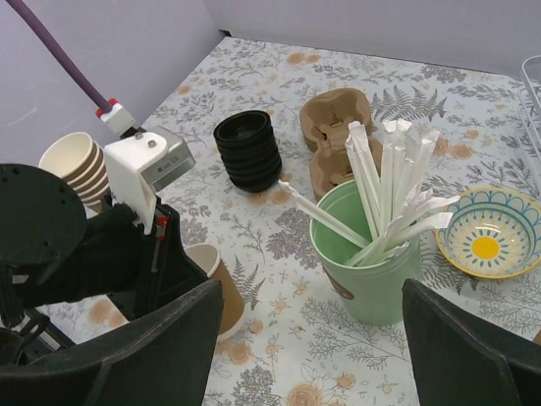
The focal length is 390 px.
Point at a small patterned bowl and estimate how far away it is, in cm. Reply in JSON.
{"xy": [496, 236], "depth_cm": 48.0}
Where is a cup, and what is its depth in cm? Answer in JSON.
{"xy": [369, 290], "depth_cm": 38.1}
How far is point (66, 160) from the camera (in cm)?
54.7
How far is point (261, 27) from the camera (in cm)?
86.0
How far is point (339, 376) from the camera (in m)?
0.453
